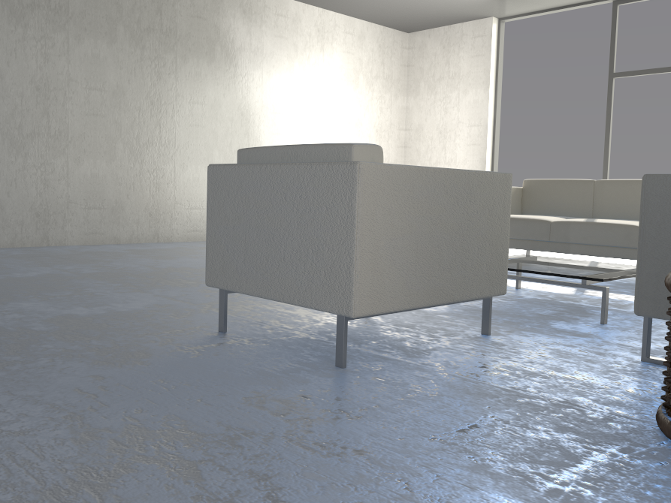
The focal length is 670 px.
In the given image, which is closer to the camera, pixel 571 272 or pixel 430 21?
pixel 571 272

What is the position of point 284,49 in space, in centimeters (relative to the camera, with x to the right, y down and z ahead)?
(-53, -211, 687)

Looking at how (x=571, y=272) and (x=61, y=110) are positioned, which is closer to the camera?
(x=571, y=272)

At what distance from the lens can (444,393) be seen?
5.67 ft

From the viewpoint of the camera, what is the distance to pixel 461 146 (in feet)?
25.4

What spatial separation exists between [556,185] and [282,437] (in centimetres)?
416

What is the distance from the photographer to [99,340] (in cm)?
216

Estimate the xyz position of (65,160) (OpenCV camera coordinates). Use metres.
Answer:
(-2.21, -0.75, 5.37)

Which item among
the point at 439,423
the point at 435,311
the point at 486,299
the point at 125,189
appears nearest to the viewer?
the point at 439,423

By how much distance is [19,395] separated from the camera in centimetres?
158

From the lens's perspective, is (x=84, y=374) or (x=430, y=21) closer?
(x=84, y=374)

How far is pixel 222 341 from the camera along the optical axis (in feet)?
7.28

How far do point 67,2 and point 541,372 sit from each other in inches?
193

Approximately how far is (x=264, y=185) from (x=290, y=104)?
5.06m

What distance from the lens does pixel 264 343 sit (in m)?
2.21

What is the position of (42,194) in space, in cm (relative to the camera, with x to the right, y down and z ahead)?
(-235, -45, 527)

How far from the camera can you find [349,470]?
4.03ft

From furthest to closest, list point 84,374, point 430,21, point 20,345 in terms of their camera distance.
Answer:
1. point 430,21
2. point 20,345
3. point 84,374

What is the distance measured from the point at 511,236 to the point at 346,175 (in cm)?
302

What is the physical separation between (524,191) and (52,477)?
461 cm

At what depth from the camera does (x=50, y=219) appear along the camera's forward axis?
5.33m

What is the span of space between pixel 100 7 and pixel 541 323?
4553 mm

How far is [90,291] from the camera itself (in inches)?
124
